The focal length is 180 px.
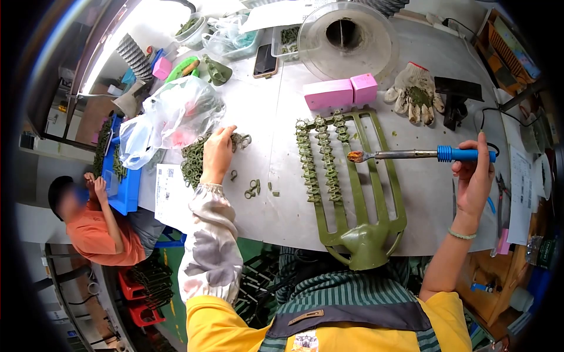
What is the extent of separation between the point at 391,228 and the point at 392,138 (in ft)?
0.663

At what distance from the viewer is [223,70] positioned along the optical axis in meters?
0.464

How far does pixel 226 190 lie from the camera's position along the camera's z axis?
1.518 ft

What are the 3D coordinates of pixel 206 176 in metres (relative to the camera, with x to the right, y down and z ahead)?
(-0.182, -0.018, 0.361)

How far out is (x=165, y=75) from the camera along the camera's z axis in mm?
608

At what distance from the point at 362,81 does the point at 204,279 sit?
1.604 ft

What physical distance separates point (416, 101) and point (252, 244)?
4.200ft

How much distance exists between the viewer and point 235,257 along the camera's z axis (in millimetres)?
343

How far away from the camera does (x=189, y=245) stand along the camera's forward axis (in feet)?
0.990

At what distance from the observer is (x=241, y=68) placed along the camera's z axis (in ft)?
1.639

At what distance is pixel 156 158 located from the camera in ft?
1.770

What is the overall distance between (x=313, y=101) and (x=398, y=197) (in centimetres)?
27.6

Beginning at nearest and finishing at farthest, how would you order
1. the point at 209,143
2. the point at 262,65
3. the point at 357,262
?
the point at 357,262 → the point at 209,143 → the point at 262,65

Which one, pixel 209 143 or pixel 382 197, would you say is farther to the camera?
pixel 209 143

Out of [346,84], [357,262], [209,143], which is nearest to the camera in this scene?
[357,262]

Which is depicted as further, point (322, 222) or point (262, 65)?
point (262, 65)

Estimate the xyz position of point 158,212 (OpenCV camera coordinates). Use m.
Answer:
(-0.490, 0.104, 0.537)

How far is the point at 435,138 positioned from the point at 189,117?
678 mm

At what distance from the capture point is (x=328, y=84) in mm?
341

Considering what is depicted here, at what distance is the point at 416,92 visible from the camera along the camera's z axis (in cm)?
33.8

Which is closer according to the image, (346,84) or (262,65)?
(346,84)

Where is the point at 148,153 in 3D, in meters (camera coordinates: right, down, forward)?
(-0.481, -0.105, 0.468)

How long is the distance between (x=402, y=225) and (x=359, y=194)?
0.111 metres
